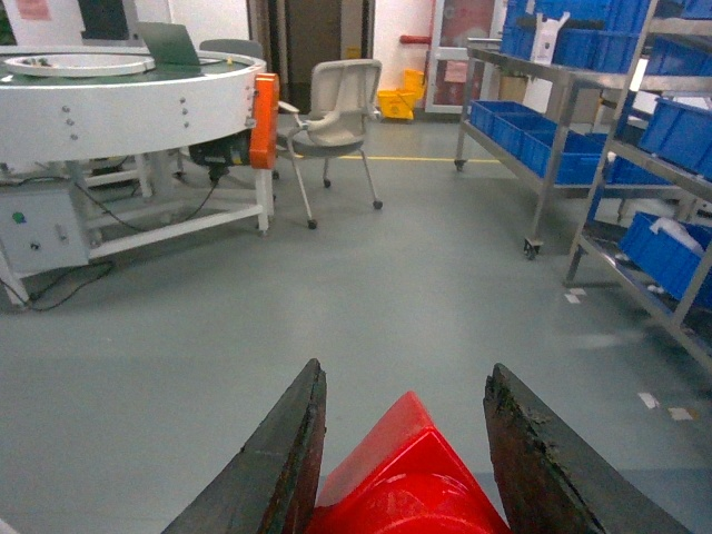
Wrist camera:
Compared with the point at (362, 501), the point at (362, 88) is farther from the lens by 7 feet.
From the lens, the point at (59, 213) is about 5 feet away.
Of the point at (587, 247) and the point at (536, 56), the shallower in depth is the point at (587, 247).
